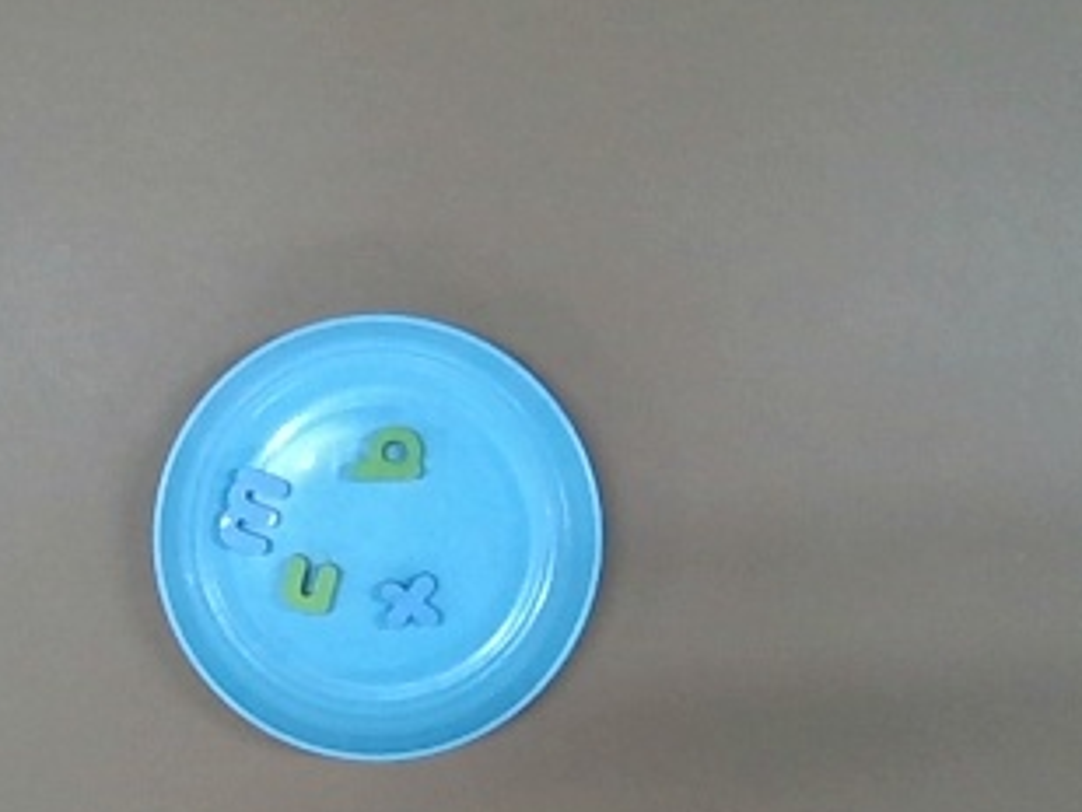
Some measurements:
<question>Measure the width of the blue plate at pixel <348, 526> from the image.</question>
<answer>approx. 20.1 centimetres</answer>
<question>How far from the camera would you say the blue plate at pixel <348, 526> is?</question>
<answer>approx. 62.3 centimetres</answer>
